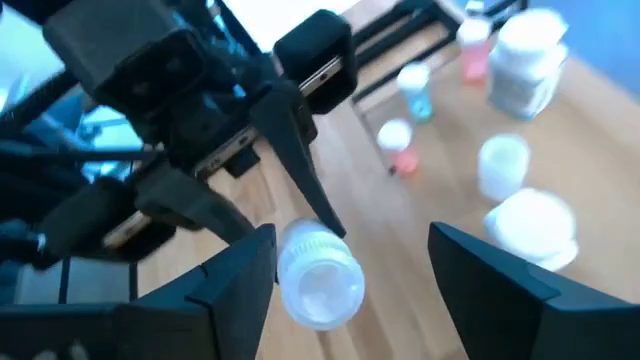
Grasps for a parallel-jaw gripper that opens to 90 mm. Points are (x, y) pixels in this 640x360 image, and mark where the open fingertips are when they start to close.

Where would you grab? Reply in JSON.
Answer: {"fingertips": [[469, 215], [594, 267]]}

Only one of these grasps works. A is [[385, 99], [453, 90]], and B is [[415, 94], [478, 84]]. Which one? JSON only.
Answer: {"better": "A", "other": "finger_hits_object"}

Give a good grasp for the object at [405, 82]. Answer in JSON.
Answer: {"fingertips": [[394, 100], [443, 90]]}

